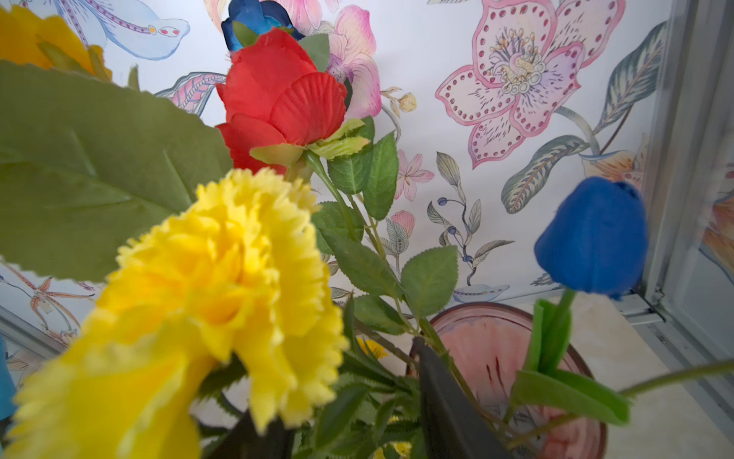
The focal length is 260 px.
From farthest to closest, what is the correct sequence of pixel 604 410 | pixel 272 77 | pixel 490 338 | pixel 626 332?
pixel 626 332, pixel 490 338, pixel 272 77, pixel 604 410

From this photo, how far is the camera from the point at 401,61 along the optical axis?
265 millimetres

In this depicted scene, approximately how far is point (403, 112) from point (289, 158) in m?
0.190

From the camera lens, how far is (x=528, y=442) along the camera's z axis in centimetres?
13.0

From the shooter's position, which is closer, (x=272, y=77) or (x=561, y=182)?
(x=272, y=77)

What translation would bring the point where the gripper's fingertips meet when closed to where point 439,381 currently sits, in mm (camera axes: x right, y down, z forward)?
(24, -5, -18)

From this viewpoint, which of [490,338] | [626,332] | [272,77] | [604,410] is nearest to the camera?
[604,410]

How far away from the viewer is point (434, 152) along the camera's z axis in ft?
1.019

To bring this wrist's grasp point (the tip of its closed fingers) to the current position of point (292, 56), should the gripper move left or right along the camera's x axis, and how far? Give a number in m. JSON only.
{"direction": "left", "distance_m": 0.035}

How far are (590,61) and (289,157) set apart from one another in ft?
1.009

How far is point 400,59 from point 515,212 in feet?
0.767

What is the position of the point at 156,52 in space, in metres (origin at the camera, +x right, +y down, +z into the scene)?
(-0.223, -0.172, 0.282)

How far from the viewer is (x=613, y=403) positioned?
97 millimetres

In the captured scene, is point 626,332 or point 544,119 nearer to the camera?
point 544,119

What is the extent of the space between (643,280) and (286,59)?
515mm

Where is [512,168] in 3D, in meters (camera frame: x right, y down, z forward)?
(0.188, -0.059, 0.312)

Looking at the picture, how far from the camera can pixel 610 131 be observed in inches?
11.09

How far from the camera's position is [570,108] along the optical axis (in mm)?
273

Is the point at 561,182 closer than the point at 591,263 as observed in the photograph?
No

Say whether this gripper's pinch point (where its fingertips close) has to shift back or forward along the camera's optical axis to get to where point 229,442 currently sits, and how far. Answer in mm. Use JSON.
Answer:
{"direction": "back", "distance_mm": 36}

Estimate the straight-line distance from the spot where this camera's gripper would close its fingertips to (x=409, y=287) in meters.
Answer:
0.067

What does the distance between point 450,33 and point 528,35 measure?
74mm

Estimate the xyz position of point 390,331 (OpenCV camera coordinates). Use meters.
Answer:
(0.020, 0.067, 0.166)

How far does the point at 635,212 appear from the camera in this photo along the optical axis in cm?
9.3

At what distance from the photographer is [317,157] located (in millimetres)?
154

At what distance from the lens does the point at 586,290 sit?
10.2cm

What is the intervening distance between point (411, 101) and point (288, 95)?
7.44 inches
